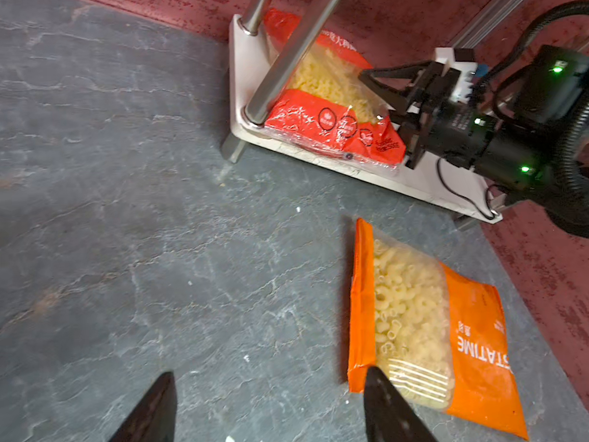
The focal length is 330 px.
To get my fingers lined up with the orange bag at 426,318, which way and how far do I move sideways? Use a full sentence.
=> The lateral shift required before the jaws line up with the orange bag at 426,318 is 18.3 cm right.
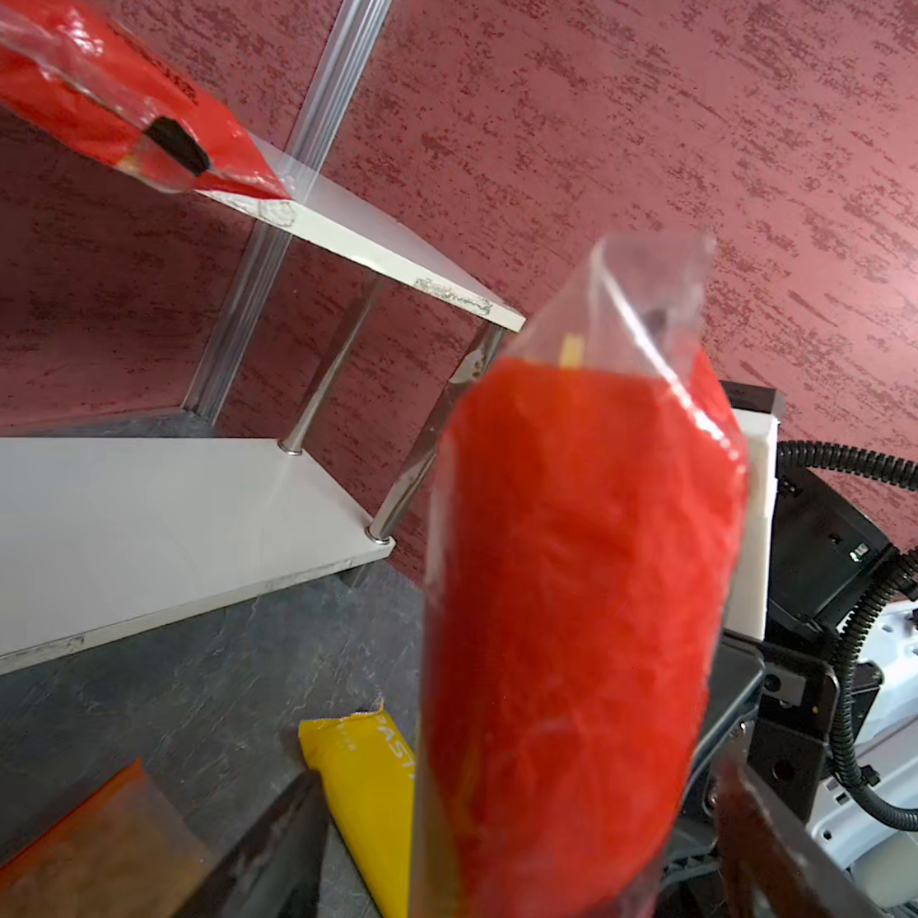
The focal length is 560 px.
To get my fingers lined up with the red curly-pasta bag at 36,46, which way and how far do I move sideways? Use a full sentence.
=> The lateral shift required before the jaws line up with the red curly-pasta bag at 36,46 is 11.4 cm left.
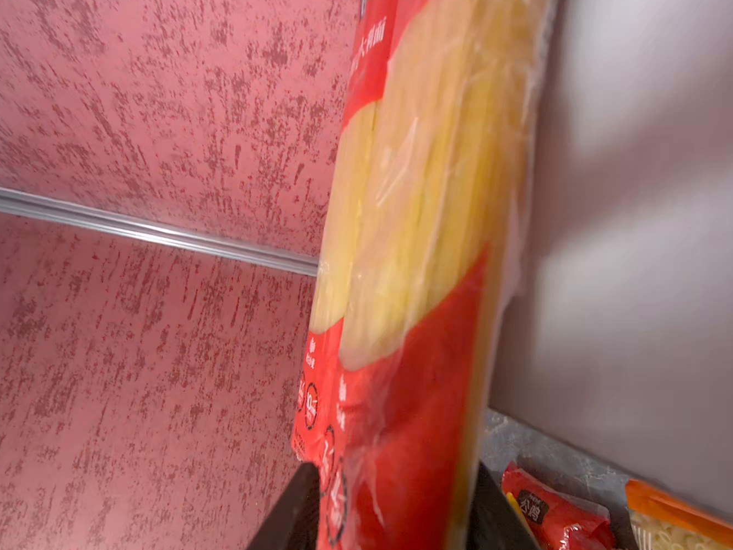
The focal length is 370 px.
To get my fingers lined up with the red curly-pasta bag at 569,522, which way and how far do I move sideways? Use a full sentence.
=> The lateral shift required before the jaws line up with the red curly-pasta bag at 569,522 is 20.7 cm right.
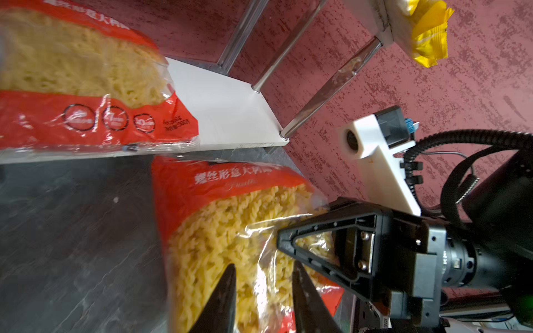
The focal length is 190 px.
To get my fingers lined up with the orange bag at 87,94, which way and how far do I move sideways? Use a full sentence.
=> The lateral shift required before the jaws line up with the orange bag at 87,94 is 16.2 cm left.
